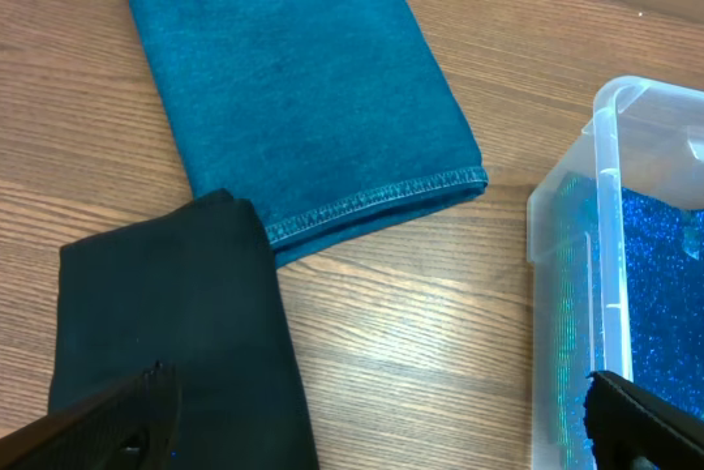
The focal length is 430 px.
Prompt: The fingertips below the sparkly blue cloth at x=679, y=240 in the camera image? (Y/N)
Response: Y.

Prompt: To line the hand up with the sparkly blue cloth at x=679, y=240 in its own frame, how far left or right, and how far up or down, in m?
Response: 0.230 metres to the right and 0.073 metres down.

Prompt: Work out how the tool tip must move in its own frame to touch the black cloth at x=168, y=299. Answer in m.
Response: 0.131 metres to the left, 0.078 metres down and 0.146 metres forward.

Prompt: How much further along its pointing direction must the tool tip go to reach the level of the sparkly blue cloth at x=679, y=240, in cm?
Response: 21.8 centimetres.

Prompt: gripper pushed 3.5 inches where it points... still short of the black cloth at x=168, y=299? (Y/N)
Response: Y.

